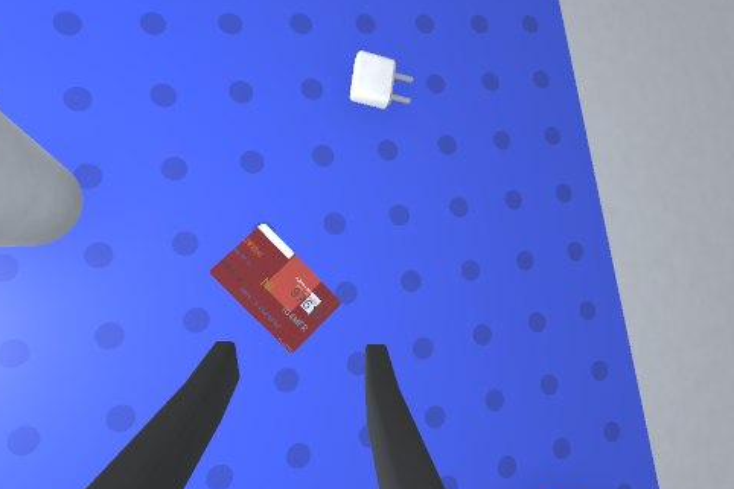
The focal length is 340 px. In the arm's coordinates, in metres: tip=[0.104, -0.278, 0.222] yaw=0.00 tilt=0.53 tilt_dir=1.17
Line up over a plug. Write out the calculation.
Plug: at (375, 81)
Where the gripper would land: (286, 324)
Offset right in the image ≈ 0.064 m
Offset up in the image ≈ 0.191 m
Image right, in the arm's axes = (cos(yaw), sin(yaw)) = (cos(0.00), sin(0.00)) = (1.000, 0.000)
Image up, in the arm's axes = (-sin(yaw), cos(yaw)) = (0.000, 1.000)
Move = offset right × image right + offset up × image up = 0.064 × (1.000, 0.000) + 0.191 × (0.000, 1.000) = (0.064, 0.191) m
Goal = tip + move = (0.104, -0.278) + (0.064, 0.191) = (0.168, -0.087) m
Distance to move = √(0.064² + 0.191²) = 0.201 m
Lined up before moving (within 0.02 m)? 0.201 ≥ 0.02, so no
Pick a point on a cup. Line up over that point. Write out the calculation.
Cup: at (6, 180)
Where the gripper would land: (286, 324)
Offset right in the image ≈ -0.130 m
Offset up in the image ≈ 0.075 m
Image right, in the arm's axes = (cos(yaw), sin(yaw)) = (cos(0.00), sin(0.00)) = (1.000, 0.000)
Image up, in the arm's axes = (-sin(yaw), cos(yaw)) = (0.000, 1.000)
Move = offset right × image right + offset up × image up = -0.130 × (1.000, 0.000) + 0.075 × (0.000, 1.000) = (-0.130, 0.075) m
Goal = tip + move = (0.104, -0.278) + (-0.130, 0.075) = (-0.026, -0.203) m
Distance to move = √((-0.130)² + 0.075²) = 0.150 m
Lined up before moving (within 0.02 m)? 0.150 ≥ 0.02, so no
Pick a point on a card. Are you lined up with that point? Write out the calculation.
Card: at (276, 287)
Where the gripper would land: (286, 324)
Offset right in the image ≈ -0.008 m
Offset up in the image ≈ 0.028 m
Image right, in the arm's axes = (cos(yaw), sin(yaw)) = (cos(0.00), sin(0.00)) = (1.000, 0.000)
Image up, in the arm's axes = (-sin(yaw), cos(yaw)) = (0.000, 1.000)
Move = offset right × image right + offset up × image up = -0.008 × (1.000, 0.000) + 0.028 × (0.000, 1.000) = (-0.008, 0.028) m
Goal = tip + move = (0.104, -0.278) + (-0.008, 0.028) = (0.096, -0.250) m
Distance to move = √((-0.008)² + 0.028²) = 0.029 m
Lined up (within 0.02 m)? 0.029 ≥ 0.02, so no
